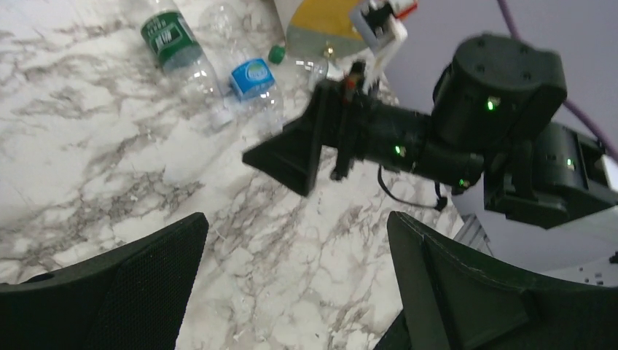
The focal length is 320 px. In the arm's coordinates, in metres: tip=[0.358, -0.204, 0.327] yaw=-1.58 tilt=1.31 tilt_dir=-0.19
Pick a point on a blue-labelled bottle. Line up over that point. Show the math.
Blue-labelled bottle: pixel (251, 82)
Where the gripper would land: (163, 273)
Offset right in the picture ≈ 0.070 m
Offset up in the picture ≈ 0.280 m
Picture right, in the arm's axes = (cos(yaw), sin(yaw)) = (cos(-1.58), sin(-1.58)) = (-0.009, -1.000)
Picture up, in the arm's axes = (-sin(yaw), cos(yaw)) = (1.000, -0.009)
Move = offset right × picture right + offset up × picture up = 0.070 × (-0.009, -1.000) + 0.280 × (1.000, -0.009) = (0.279, -0.073) m
New position = tip + move = (0.358, -0.204) + (0.279, -0.073) = (0.637, -0.277) m
Length of the move = √(0.279² + (-0.073)²) = 0.288 m
Already lined up (within 0.02 m)? 0.288 ≥ 0.02, so no
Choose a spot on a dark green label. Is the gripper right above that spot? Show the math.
Dark green label: pixel (168, 36)
Where the gripper would land: (163, 273)
Offset right in the picture ≈ -0.054 m
Offset up in the picture ≈ 0.295 m
Picture right, in the arm's axes = (cos(yaw), sin(yaw)) = (cos(-1.58), sin(-1.58)) = (-0.009, -1.000)
Picture up, in the arm's axes = (-sin(yaw), cos(yaw)) = (1.000, -0.009)
Move = offset right × picture right + offset up × picture up = -0.054 × (-0.009, -1.000) + 0.295 × (1.000, -0.009) = (0.295, 0.051) m
New position = tip + move = (0.358, -0.204) + (0.295, 0.051) = (0.653, -0.153) m
Length of the move = √(0.295² + 0.051²) = 0.299 m
Lined up (within 0.02 m)? 0.299 ≥ 0.02, so no
